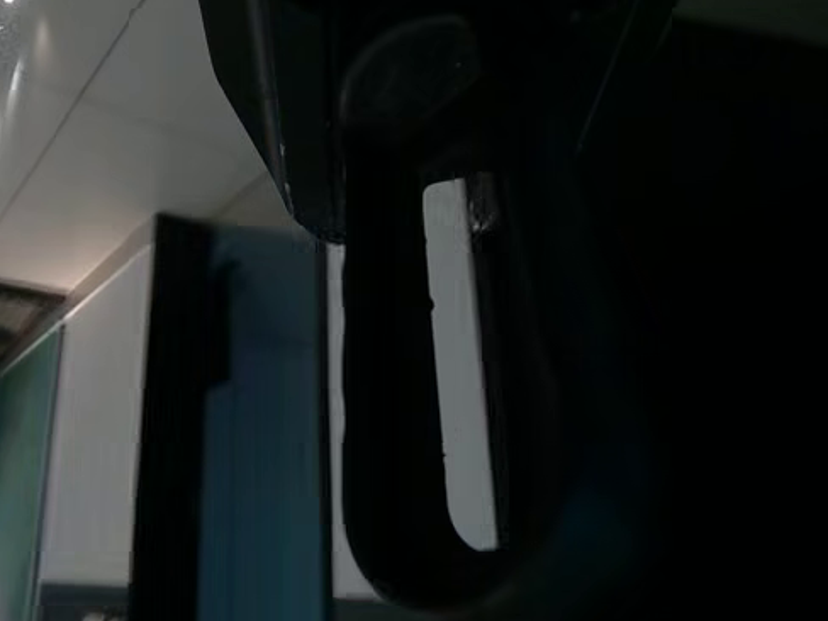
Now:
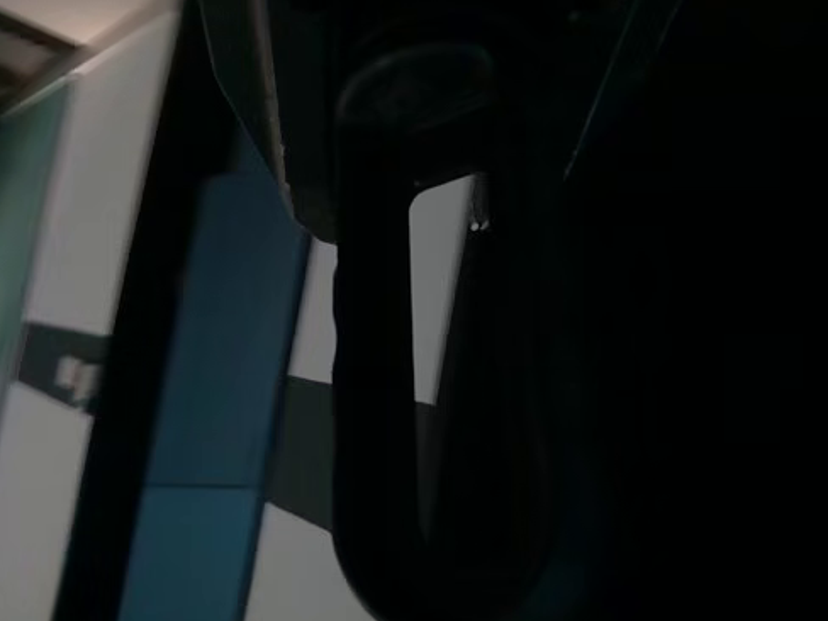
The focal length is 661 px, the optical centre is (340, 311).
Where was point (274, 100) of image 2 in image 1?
on the gripper
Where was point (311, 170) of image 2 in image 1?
on the gripper
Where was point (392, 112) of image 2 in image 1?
on the gripper
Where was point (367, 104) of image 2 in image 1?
on the gripper
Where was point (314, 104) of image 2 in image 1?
on the gripper
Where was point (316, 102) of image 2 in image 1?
on the gripper
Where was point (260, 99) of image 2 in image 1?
on the gripper
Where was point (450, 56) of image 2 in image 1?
on the gripper
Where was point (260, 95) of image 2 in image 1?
on the gripper
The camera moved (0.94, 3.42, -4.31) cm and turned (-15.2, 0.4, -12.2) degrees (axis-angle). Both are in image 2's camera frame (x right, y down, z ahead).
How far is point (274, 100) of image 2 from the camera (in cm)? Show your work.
In image 1: it moves with the camera, so can't triangulate
Depth by eye ~ 6.6 cm
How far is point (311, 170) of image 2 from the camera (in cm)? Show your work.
In image 1: it moves with the camera, so can't triangulate
Depth by eye ~ 7.4 cm
